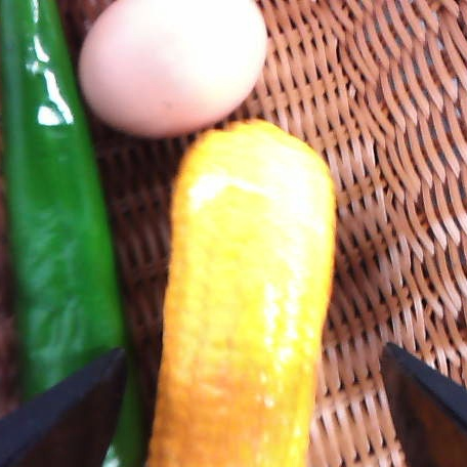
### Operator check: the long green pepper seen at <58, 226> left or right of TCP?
left

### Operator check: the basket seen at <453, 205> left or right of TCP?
right

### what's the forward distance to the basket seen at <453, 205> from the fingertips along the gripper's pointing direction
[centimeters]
approximately 4.9 centimeters

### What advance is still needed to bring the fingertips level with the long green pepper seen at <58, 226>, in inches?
approximately 0.9 inches

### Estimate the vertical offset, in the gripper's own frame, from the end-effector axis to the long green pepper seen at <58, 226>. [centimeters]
2.9 centimeters up

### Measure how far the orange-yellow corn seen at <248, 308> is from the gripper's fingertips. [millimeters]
approximately 14 millimeters

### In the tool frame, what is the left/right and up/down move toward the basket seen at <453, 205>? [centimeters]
6.6 centimeters right, then 2.8 centimeters up

